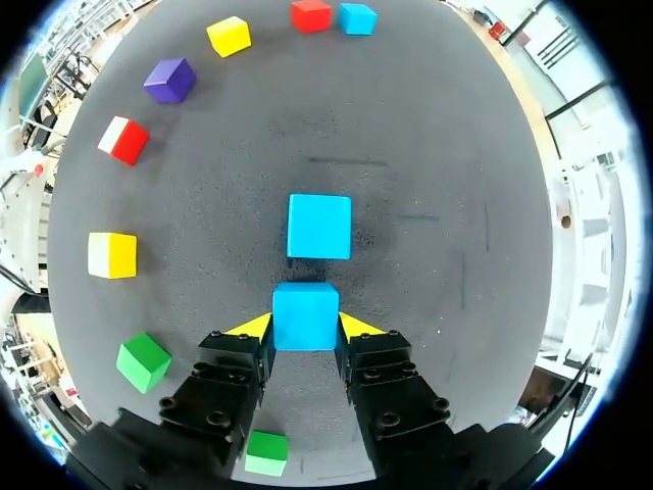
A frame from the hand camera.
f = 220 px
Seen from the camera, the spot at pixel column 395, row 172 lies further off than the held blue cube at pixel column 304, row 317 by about 4.5 cm.
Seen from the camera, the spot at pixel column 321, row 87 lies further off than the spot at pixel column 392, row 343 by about 7.1 cm.
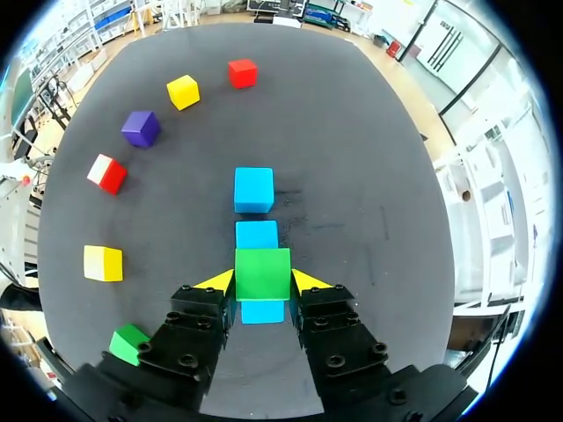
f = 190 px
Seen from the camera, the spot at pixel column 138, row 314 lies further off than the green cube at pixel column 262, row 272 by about 2.9 cm.
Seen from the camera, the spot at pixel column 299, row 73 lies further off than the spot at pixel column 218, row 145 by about 6.2 cm.
